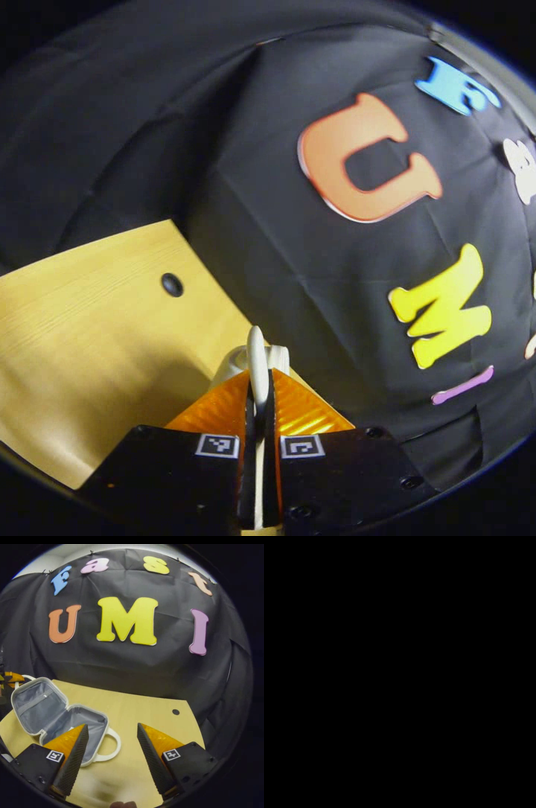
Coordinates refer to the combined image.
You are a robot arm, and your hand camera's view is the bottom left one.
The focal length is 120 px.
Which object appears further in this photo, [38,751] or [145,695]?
[145,695]

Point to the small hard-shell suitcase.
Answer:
[60,716]

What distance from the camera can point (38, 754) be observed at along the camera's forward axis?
51mm

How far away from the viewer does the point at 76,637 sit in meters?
0.756

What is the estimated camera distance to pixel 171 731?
0.548m

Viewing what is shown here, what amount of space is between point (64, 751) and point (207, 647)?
0.918 m

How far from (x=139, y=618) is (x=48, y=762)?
0.803m

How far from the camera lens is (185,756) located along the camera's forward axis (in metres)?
0.068

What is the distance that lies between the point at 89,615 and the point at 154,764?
88.3 centimetres

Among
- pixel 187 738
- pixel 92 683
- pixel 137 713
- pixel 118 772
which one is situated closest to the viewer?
pixel 118 772

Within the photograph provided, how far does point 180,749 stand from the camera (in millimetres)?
78

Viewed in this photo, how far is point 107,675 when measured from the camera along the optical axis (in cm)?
83.9

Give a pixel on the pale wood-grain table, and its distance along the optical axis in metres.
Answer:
[141, 709], 0.703 metres

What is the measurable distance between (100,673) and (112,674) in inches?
3.38

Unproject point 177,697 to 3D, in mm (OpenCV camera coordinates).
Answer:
(354, 175, 870)

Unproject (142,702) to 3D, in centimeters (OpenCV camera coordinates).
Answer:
(7.3, 19.4, 77.4)

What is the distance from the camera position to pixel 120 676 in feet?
2.732

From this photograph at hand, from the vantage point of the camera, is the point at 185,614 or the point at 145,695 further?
the point at 145,695

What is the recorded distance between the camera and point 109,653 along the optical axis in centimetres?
77.4
